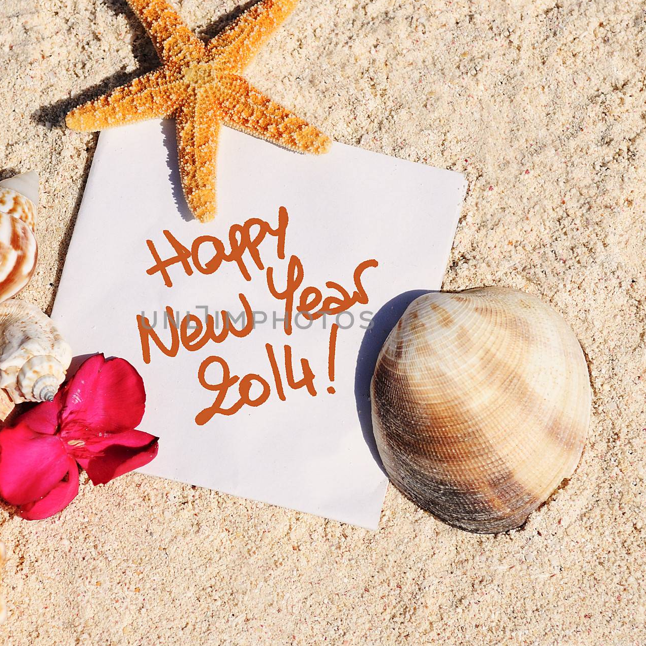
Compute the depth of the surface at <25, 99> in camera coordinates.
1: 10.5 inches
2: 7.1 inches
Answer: 1: 10.5 inches
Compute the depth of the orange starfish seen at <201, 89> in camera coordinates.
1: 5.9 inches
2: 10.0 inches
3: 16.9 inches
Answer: 2: 10.0 inches
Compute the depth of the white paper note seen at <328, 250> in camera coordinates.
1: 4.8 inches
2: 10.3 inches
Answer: 2: 10.3 inches
